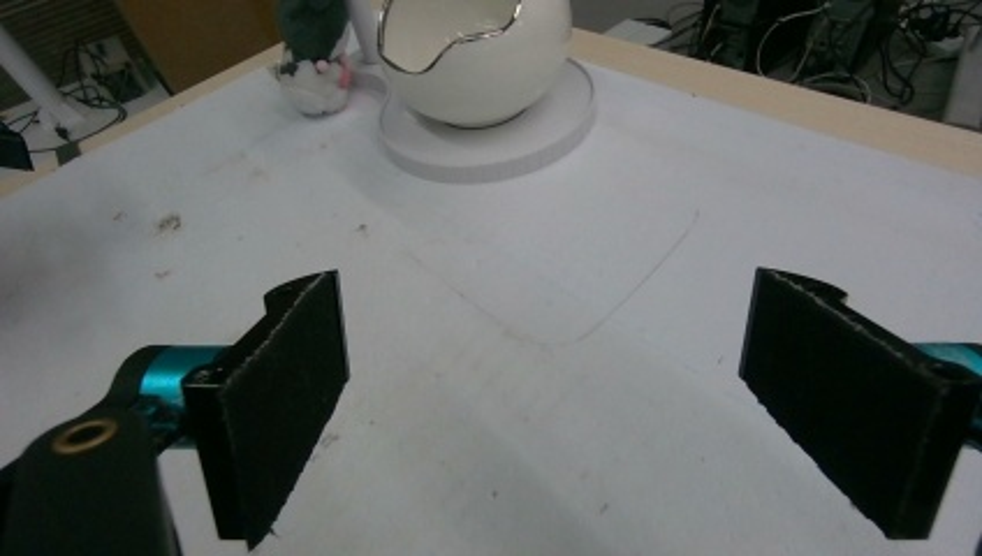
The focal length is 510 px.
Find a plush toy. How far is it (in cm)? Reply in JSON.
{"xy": [311, 75], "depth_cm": 40.7}
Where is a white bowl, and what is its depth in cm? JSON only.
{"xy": [471, 52], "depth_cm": 29.5}
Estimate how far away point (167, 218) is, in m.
0.374
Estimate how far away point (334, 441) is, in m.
0.234
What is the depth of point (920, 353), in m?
0.069
